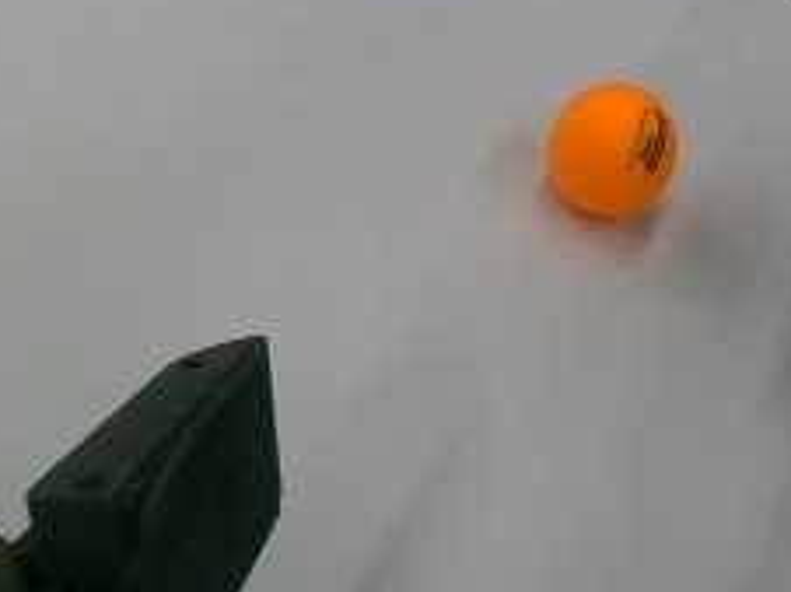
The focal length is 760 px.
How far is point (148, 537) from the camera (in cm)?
6.8
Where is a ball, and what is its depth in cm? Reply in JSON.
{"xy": [610, 148], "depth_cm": 21.8}
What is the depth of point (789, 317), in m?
0.24
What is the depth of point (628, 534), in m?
0.19
